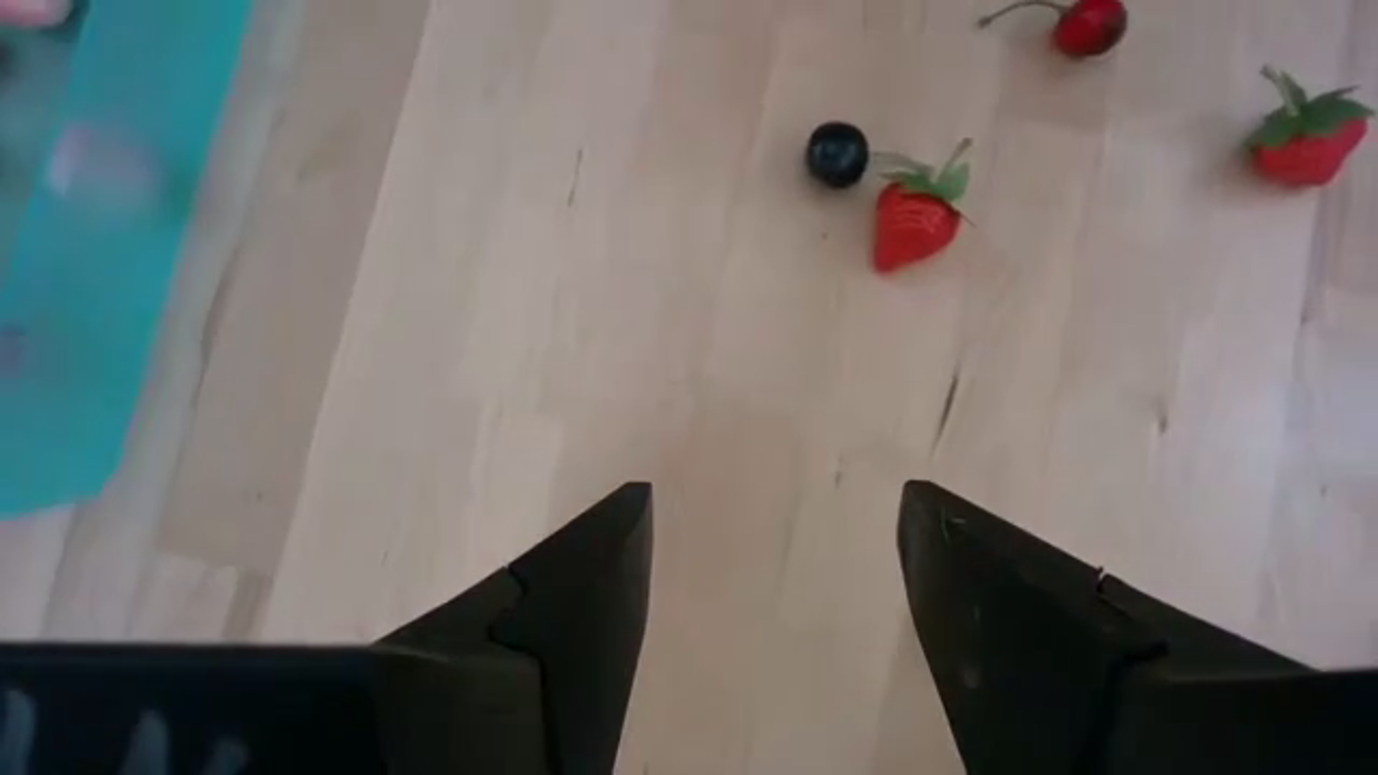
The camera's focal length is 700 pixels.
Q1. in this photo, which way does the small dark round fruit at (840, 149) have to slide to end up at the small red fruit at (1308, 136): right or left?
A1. right

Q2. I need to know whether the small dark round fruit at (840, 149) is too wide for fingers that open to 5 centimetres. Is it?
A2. Nope

